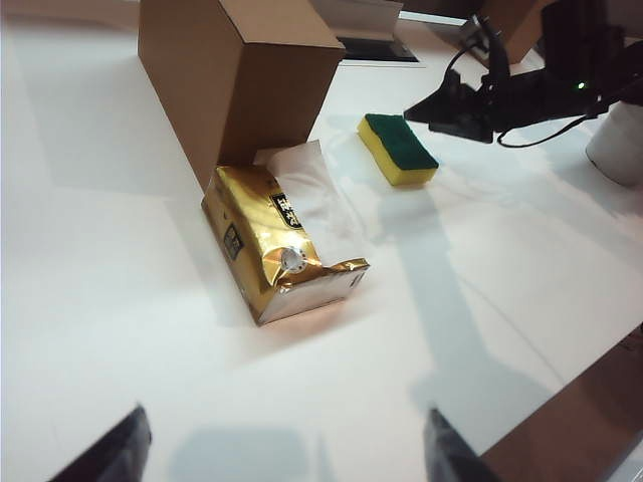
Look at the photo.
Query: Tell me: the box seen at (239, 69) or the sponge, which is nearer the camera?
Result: the box
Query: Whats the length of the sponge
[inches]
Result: 4.6 inches
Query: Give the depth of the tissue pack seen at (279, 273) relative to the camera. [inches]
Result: 14.2 inches
